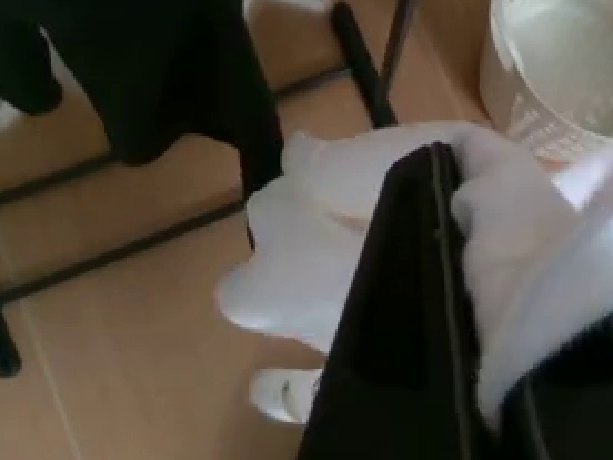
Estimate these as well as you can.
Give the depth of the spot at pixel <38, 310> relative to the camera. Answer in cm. 127.3 cm
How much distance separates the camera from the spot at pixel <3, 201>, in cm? 128.4 cm
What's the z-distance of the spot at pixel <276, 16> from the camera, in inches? 51.9 in
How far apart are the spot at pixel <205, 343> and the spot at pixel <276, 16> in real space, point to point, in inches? 23.3 in
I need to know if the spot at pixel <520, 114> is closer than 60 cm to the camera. no
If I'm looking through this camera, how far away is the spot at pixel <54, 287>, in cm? 127.6 cm
